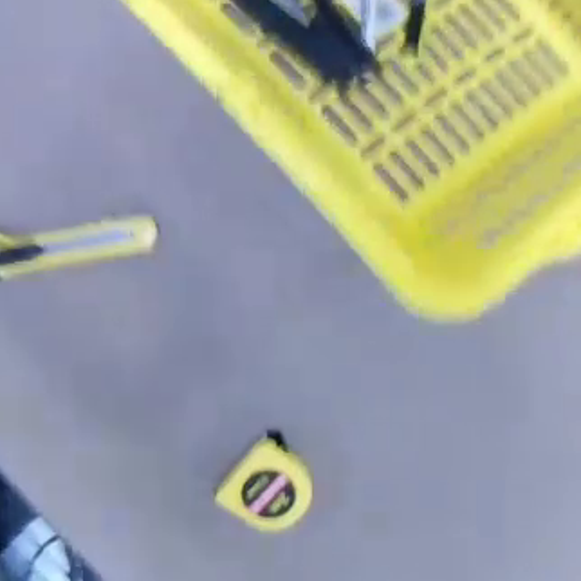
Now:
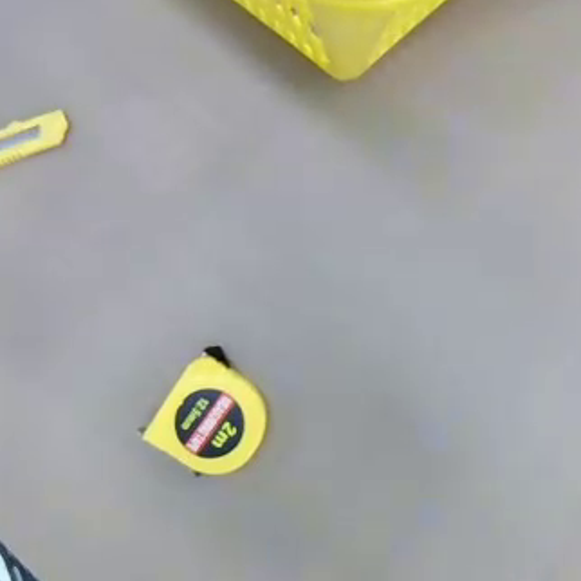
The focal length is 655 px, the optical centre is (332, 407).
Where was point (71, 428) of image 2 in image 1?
[151, 481]
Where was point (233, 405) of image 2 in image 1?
[288, 482]
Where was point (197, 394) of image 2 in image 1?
[261, 472]
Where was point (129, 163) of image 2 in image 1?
[210, 272]
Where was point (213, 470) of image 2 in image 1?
[267, 525]
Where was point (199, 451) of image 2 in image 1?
[258, 512]
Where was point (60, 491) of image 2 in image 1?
[139, 527]
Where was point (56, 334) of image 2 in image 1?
[142, 407]
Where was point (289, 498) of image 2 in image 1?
[322, 546]
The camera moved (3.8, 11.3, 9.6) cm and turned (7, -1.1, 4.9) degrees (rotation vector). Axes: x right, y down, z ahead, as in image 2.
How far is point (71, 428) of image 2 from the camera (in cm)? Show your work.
Match in image 1: (151, 481)
Lens distortion: too large to triangulate
Estimated depth ≈ 37.7 cm
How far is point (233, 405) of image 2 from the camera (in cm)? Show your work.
Match in image 1: (288, 482)
Lens distortion: small
Without the rotation = (288, 482) rotated by (-7, 1.1, -4.9) degrees = (310, 567)
Parallax in y = 567 - 405 = 162 px
Pixels from centre = 567 - 407 = 160 px
Depth = (focal length · move down - pixels from centre · move ahead) / parallax = (655 · 11.3 - 160 · 9.6) / 162 = (7401.5 - 1536) / 162 = 5865.5 / 162 = 36.2 cm
